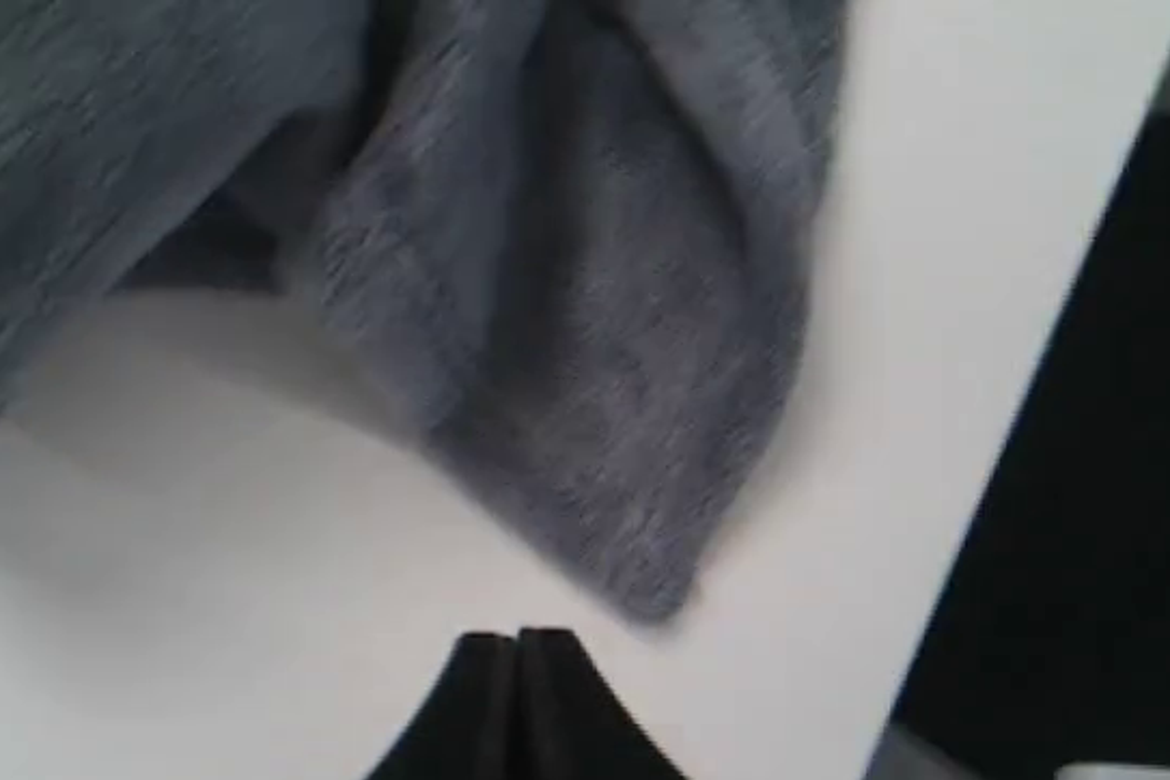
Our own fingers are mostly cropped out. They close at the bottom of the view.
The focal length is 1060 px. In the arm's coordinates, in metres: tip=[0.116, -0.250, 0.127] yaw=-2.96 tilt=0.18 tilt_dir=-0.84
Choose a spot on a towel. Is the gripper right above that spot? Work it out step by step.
Towel: pixel (533, 259)
Spot straight below the gripper: (568, 488)
Gap right in the image ≈ -0.008 m
Gap up in the image ≈ 0.053 m
Image right, in the arm's axes = (cos(yaw), sin(yaw)) = (cos(-2.96), sin(-2.96)) = (-0.984, -0.181)
Image up, in the arm's axes = (-sin(yaw), cos(yaw)) = (0.181, -0.984)
Move = gap right · image right + gap up · image up = -0.008 · (-0.984, -0.181) + 0.053 · (0.181, -0.984) = (0.017, -0.051) m
New position = tip + move = (0.116, -0.250) + (0.017, -0.051) = (0.133, -0.301) m
Length of the move = √(0.017² + (-0.051)²) = 0.054 m
Lined up (within 0.02 m)? 0.054 ≥ 0.02, so no
